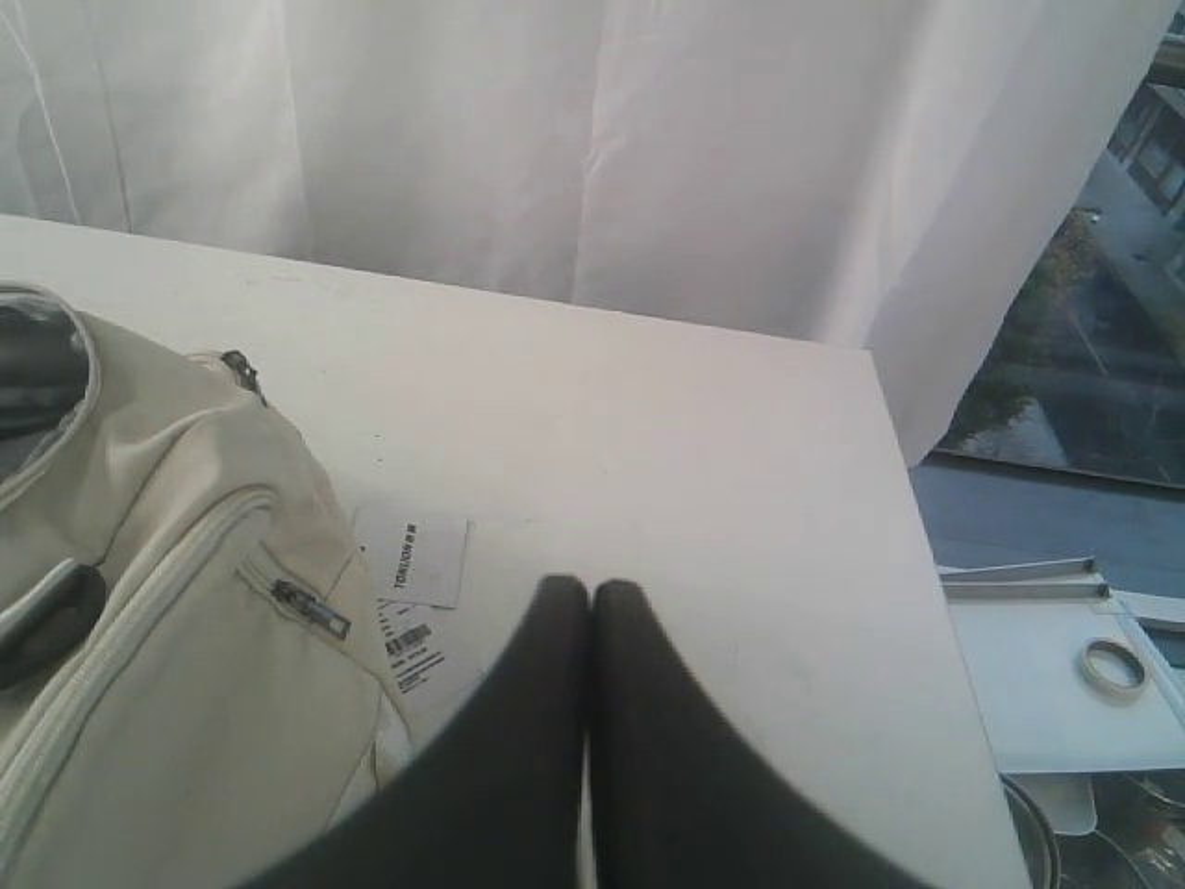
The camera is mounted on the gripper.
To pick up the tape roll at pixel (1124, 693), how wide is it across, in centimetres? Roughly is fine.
10 centimetres.

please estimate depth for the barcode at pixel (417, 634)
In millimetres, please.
515 millimetres.

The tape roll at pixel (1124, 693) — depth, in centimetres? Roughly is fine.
129 centimetres.

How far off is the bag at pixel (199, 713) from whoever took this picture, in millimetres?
356 millimetres.

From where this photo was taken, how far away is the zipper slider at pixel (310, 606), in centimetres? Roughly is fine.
43 centimetres.

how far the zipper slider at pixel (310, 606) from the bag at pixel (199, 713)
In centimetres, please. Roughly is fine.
8 centimetres.

